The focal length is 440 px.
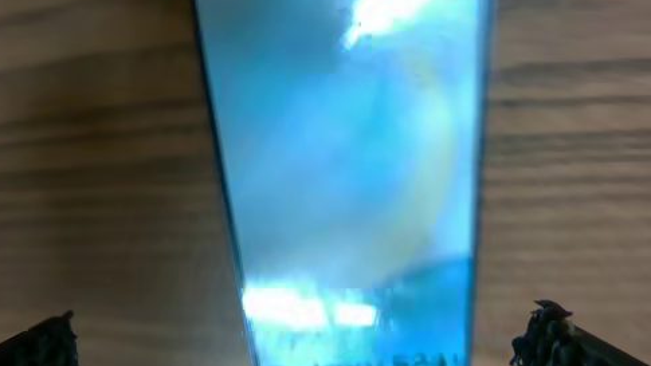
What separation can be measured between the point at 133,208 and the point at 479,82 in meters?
0.11

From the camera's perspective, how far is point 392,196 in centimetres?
12.8

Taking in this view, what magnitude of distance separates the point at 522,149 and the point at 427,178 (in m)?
0.03

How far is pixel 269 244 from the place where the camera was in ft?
0.42

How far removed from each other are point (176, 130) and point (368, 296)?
0.257 feet

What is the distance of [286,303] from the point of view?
0.452 feet

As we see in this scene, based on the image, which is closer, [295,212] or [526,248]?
[295,212]

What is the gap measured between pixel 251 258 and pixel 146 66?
0.06m

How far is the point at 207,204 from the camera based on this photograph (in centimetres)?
13.3

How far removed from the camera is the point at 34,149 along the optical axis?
0.12m

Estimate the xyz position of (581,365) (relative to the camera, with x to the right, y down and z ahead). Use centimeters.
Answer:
(4.6, 3.3, 8.1)

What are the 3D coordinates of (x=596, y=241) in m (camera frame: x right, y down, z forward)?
(0.090, 0.020, 0.153)

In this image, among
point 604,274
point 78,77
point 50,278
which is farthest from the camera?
point 604,274

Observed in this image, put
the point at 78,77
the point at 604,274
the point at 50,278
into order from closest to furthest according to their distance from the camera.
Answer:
the point at 78,77 → the point at 50,278 → the point at 604,274

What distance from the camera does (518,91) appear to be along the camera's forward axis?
0.13 m

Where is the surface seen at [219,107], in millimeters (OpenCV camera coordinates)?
(-28, -20, 113)

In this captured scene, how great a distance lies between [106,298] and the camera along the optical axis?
0.14 metres

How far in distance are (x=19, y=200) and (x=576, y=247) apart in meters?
0.18

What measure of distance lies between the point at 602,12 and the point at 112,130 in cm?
14.1

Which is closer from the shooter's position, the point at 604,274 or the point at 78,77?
the point at 78,77

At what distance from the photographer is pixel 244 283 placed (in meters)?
0.13

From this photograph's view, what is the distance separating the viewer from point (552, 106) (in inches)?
5.29
